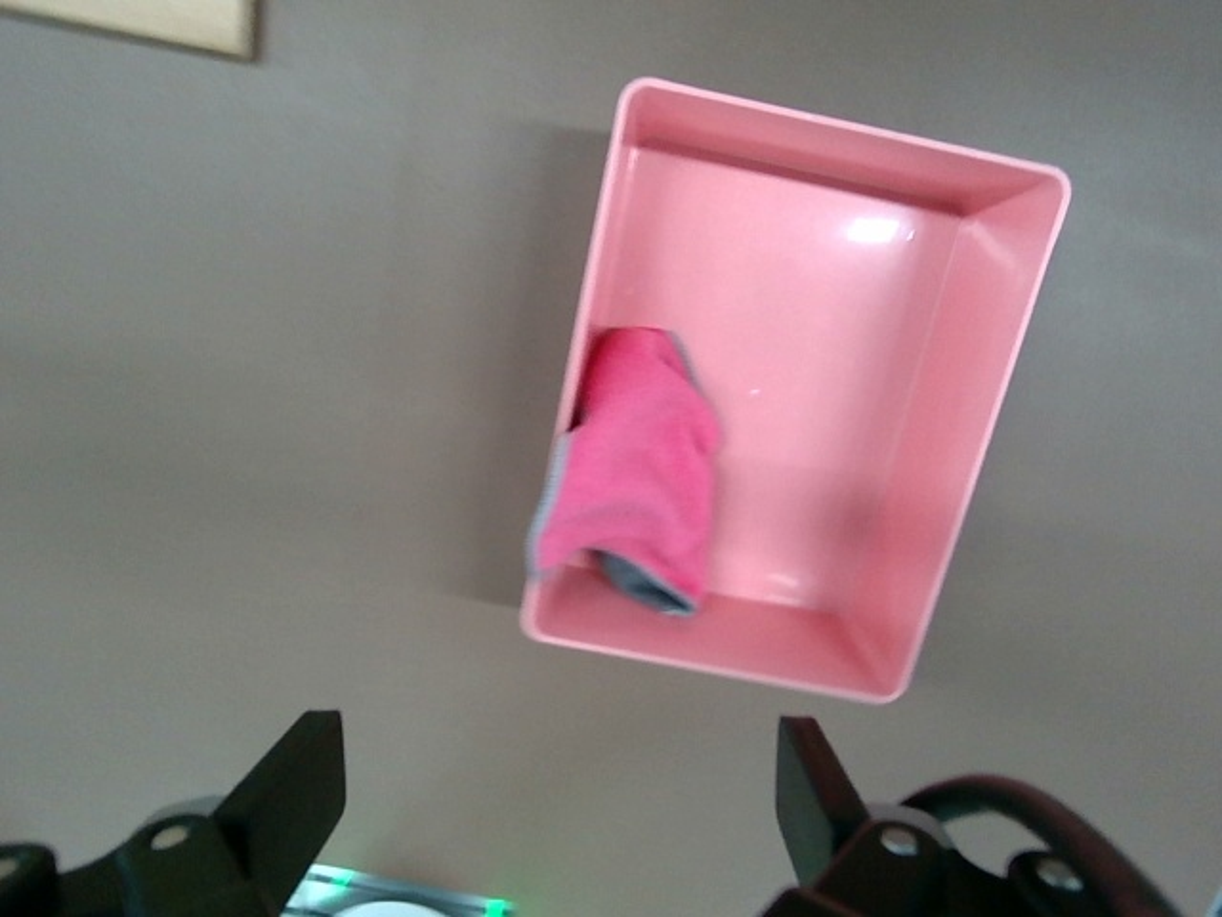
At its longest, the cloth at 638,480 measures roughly 187 mm.
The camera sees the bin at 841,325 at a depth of 502 mm.
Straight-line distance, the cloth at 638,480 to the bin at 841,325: 182 mm.
